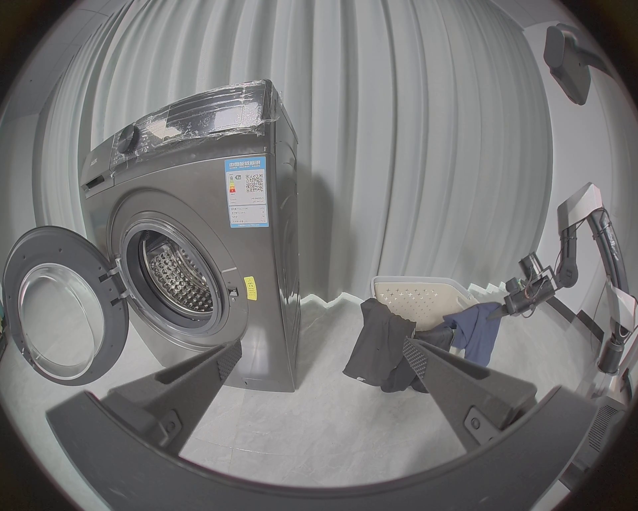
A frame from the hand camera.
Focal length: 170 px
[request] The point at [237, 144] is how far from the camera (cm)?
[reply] 21.3
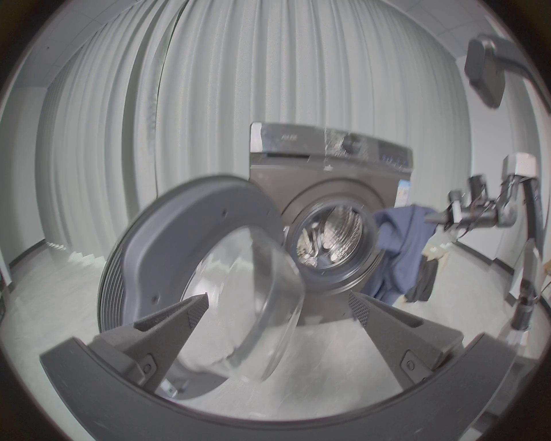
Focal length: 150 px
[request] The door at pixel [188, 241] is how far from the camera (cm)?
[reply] 14.5
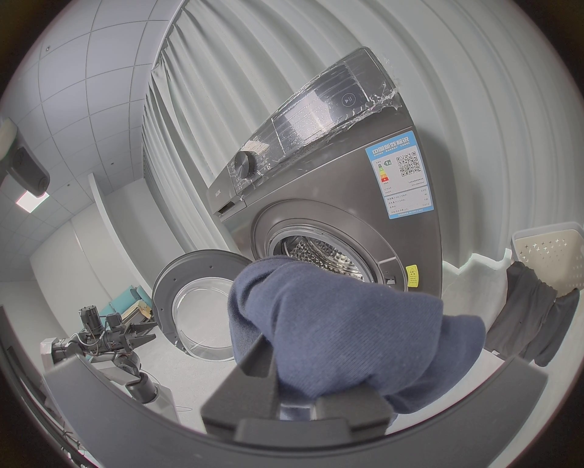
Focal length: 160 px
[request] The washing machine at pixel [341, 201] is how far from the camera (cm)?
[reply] 24.9
